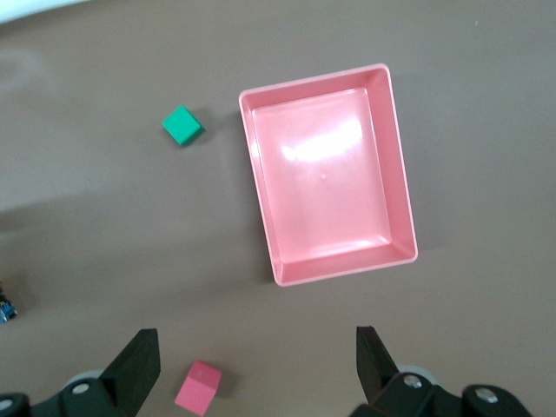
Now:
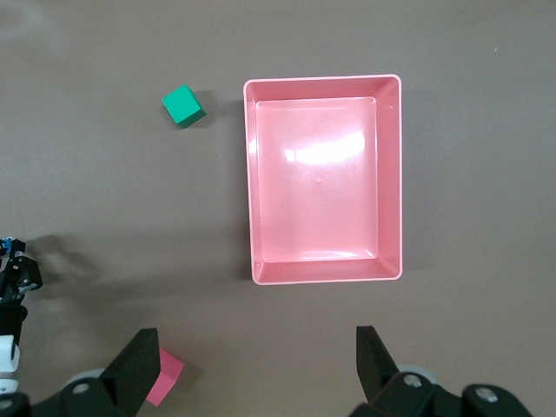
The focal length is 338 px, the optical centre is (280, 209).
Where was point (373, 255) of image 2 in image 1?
[388, 241]
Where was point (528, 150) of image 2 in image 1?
[523, 116]
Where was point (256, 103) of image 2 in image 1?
[252, 112]
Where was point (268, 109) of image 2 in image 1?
[265, 116]
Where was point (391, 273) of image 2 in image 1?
[407, 255]
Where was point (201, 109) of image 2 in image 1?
[201, 125]
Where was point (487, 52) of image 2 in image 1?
[469, 27]
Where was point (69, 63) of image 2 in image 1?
[69, 102]
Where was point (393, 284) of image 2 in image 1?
[412, 265]
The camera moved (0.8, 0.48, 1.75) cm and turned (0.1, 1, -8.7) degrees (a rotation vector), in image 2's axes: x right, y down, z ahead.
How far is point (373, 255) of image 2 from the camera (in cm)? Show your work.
Match in image 1: (388, 241)
Lens distortion: small
Without the rotation = (388, 241) rotated by (-0.1, -1, 8.7) degrees = (375, 257)
Disparity in x = 375 − 373 = 2 px, too small to triangulate
Estimated depth ≈ 63.4 cm
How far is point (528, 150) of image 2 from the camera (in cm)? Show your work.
Match in image 1: (523, 116)
Lens distortion: small
Without the rotation = (523, 116) rotated by (-0.1, -1, 8.7) degrees = (525, 155)
Disparity in y = 155 − 150 = 5 px, too small to triangulate
Estimated depth ≈ 61.0 cm
